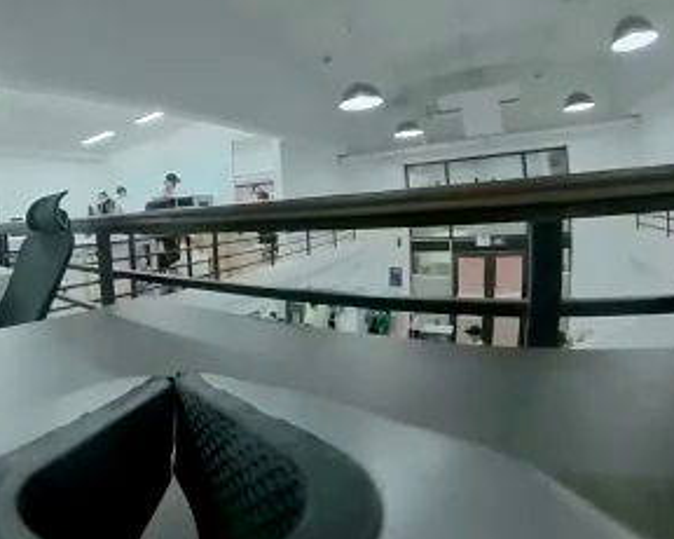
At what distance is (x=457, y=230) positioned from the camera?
7.43 metres

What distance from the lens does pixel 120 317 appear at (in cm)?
75.6

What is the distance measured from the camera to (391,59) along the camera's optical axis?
16.054 ft

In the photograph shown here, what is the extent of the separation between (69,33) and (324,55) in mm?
3550

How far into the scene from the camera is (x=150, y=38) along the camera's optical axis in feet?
8.53

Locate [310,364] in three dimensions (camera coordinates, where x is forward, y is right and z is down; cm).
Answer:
(59.8, -3.9, 15.4)

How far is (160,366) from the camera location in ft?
1.76

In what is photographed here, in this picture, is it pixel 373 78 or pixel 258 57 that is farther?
pixel 373 78

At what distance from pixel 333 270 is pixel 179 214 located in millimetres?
5740

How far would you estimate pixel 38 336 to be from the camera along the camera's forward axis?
0.57 m

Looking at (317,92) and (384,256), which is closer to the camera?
(317,92)

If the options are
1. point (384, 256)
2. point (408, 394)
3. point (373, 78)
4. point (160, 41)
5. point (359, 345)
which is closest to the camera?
point (408, 394)

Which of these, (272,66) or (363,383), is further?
(272,66)

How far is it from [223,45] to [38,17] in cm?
220.5

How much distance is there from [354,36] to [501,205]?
4.50 metres

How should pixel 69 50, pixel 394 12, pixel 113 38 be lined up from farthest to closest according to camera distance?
pixel 394 12, pixel 113 38, pixel 69 50

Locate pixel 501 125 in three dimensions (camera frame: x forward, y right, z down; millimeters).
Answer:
(5434, 2633, -2030)

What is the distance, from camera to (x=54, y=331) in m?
0.60

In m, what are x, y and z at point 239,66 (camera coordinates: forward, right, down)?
(3.772, -1.020, -2.446)

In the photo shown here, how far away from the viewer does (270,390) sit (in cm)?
50.8

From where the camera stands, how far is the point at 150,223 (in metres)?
1.05

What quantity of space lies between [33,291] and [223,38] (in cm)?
373.8

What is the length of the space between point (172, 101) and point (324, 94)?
3180 mm
